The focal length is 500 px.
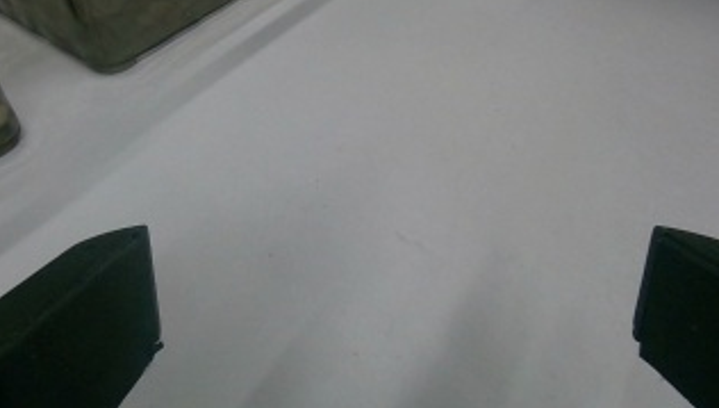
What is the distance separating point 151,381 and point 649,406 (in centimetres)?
13.6

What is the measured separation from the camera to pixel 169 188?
161 mm

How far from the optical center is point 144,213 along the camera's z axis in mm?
154

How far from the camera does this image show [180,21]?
0.672ft

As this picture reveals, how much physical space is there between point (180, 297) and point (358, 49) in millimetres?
135

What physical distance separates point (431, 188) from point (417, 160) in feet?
0.04

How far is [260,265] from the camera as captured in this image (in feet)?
0.49

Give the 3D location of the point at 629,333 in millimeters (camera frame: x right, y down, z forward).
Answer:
(82, 40, 151)

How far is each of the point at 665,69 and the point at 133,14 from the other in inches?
9.54

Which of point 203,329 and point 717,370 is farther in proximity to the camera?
point 203,329

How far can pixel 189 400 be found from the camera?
12.3 centimetres

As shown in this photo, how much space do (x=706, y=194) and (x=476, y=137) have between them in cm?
9.2

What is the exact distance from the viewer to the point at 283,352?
13.3cm

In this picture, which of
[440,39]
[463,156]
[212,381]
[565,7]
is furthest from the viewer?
[565,7]

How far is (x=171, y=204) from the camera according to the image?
158 millimetres

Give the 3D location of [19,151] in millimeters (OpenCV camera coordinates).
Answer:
(-114, -18, 162)

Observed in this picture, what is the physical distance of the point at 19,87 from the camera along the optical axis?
180mm

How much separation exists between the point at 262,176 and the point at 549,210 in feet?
0.34

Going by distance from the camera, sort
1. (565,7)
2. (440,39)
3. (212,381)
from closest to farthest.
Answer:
(212,381), (440,39), (565,7)

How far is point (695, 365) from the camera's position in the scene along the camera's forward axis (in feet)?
0.25

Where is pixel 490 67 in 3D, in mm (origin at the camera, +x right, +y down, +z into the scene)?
(59, -62, 226)

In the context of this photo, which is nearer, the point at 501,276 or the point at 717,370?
the point at 717,370

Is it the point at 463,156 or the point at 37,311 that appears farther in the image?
the point at 463,156
